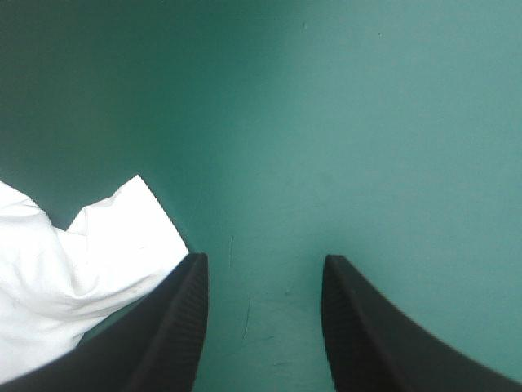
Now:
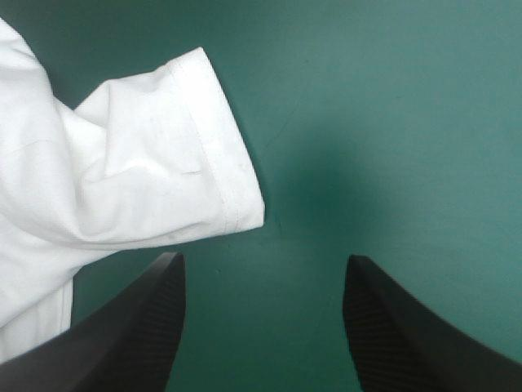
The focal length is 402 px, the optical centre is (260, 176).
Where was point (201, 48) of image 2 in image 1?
[138, 176]
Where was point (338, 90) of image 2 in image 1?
[220, 177]
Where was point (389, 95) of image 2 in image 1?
[248, 173]
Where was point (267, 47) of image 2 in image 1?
[175, 165]
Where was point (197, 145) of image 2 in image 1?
[143, 232]
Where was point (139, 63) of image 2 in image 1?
[102, 193]
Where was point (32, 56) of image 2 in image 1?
[35, 206]
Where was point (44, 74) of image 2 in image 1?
[44, 214]
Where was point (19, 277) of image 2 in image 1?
[40, 353]
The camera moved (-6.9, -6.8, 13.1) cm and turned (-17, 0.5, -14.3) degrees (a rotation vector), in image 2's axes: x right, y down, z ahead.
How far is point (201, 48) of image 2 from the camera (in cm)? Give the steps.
Same point in image 1: (138, 176)
Lens distortion: small
Without the rotation = (138, 176) rotated by (17, -0.5, 14.3) degrees = (147, 21)
Shift in x = 147 - 201 = -54 px
Pixels from centre = 147 - 260 = -113 px
Depth = (focal length * move right - pixels from centre * move ahead) / shift = (402 * (-6.9) - (-113) * 13.1) / (-54) = (-2773.8 - (-1480.3)) / (-54) = -1293.5 / (-54) = 24.0 cm
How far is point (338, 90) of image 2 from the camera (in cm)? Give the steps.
Same point in image 1: (220, 177)
Lens distortion: small
Without the rotation = (220, 177) rotated by (17, -0.5, 14.3) degrees = (231, 44)
Shift in x = 231 - 338 = -107 px
Pixels from centre = 231 - 260 = -29 px
Depth = (focal length * move right - pixels from centre * move ahead) / shift = (402 * (-6.9) - (-29) * 13.1) / (-107) = (-2773.8 - (-379.9)) / (-107) = -2393.9 / (-107) = 22.4 cm
